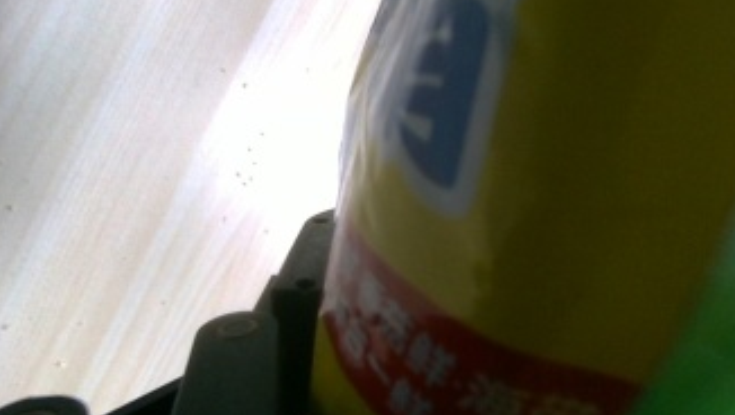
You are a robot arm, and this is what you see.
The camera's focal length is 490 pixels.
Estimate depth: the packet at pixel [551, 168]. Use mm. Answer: 49 mm
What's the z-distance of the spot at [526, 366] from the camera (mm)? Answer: 53 mm
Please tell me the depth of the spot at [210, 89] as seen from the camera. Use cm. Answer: 22.7 cm
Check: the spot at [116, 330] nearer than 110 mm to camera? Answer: No
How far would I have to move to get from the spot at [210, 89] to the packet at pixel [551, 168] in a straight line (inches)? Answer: 8.1 in
